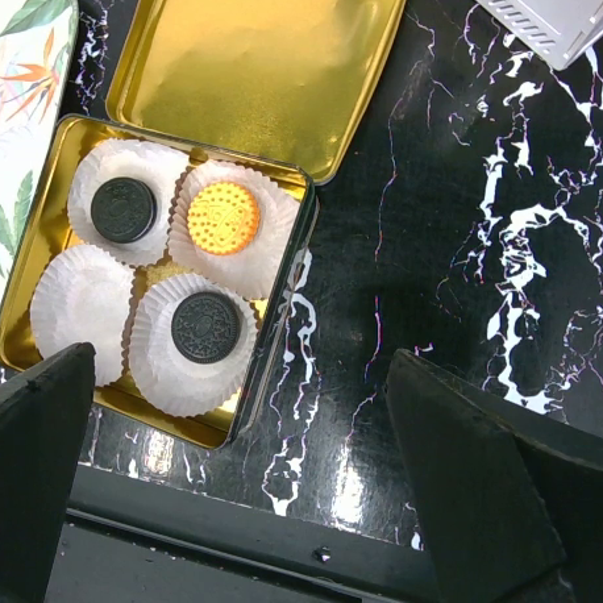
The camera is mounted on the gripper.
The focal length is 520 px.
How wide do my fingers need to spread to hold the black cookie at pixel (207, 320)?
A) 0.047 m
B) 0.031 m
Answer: A) 0.047 m
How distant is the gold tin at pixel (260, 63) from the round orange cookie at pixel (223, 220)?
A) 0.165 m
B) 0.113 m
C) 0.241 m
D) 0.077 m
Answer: B) 0.113 m
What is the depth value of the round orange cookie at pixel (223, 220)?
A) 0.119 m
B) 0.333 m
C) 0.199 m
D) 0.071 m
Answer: B) 0.333 m
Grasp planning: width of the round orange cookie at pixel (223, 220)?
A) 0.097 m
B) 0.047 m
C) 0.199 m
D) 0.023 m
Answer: B) 0.047 m
